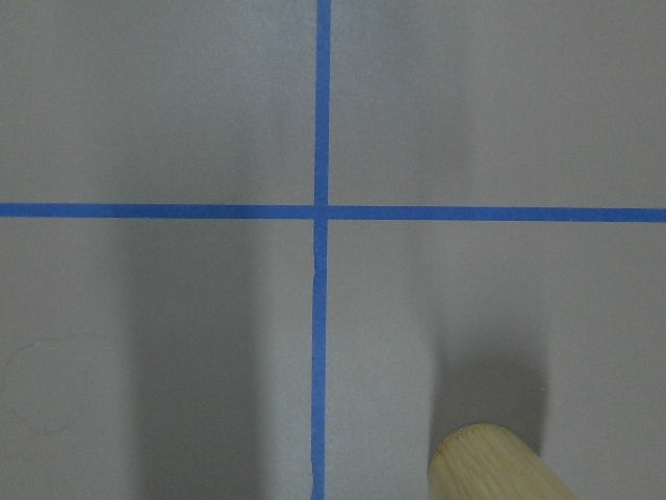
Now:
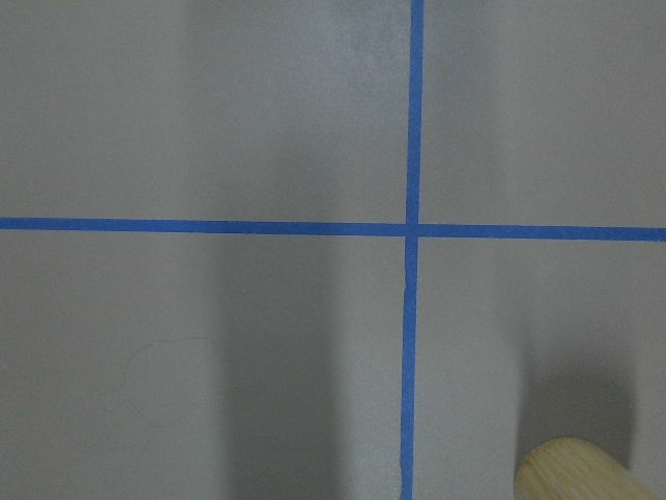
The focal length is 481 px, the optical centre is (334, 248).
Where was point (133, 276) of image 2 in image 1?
[10, 267]
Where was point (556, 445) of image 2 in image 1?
[468, 432]
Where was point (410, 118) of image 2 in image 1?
[317, 90]
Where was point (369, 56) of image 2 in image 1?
[273, 21]
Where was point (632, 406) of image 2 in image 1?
[544, 390]
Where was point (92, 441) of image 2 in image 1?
out of view
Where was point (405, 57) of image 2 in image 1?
[311, 24]
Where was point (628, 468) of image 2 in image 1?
[539, 454]
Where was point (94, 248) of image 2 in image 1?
out of view
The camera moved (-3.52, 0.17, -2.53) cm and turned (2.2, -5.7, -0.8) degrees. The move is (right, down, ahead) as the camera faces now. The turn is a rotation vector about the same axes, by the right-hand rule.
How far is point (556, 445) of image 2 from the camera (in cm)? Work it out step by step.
Match in image 1: (468, 432)
Lens distortion: small
Without the rotation = (468, 432) rotated by (-2.2, 5.7, 0.8) degrees = (521, 462)
Disparity in x = 521 - 556 = -35 px
Pixels from centre = 521 - 334 = 187 px
Depth = (focal length * move right - pixels from centre * move ahead) / disparity = (481 * (-3.52) - 187 * (-2.53)) / (-35) = (-1693.12 - (-473.11)) / (-35) = -1220.01 / (-35) = 34.9 cm
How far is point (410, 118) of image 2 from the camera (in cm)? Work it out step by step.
Match in image 1: (317, 90)
Lens distortion: small
Without the rotation = (317, 90) rotated by (-2.2, 5.7, 0.8) degrees = (367, 110)
Disparity in x = 367 - 410 = -43 px
Pixels from centre = 367 - 334 = 33 px
Depth = (focal length * move right - pixels from centre * move ahead) / disparity = (481 * (-3.52) - 33 * (-2.53)) / (-43) = (-1693.12 - (-83.49)) / (-43) = -1609.63 / (-43) = 37.4 cm
